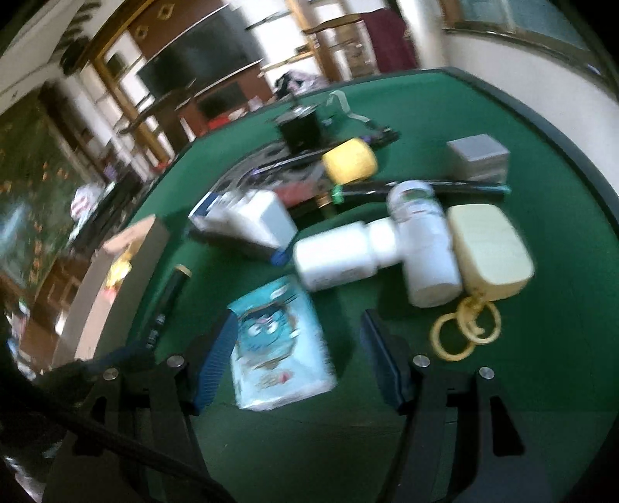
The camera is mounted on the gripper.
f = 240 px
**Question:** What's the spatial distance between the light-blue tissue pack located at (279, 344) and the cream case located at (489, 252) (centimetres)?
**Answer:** 12.1 centimetres.

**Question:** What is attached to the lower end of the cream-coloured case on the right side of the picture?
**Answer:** Gold-coloured rings

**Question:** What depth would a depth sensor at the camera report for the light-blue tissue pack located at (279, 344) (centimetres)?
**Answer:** 12.3 centimetres.

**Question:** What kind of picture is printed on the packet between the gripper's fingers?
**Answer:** It shows a blue cartoon character with a face.

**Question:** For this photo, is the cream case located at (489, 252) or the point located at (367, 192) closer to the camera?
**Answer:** The cream case.

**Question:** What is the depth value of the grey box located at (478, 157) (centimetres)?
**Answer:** 12.3 centimetres.

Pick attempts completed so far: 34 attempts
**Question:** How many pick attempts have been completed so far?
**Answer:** 34 attempts

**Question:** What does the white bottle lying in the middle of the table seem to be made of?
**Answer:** Plastic

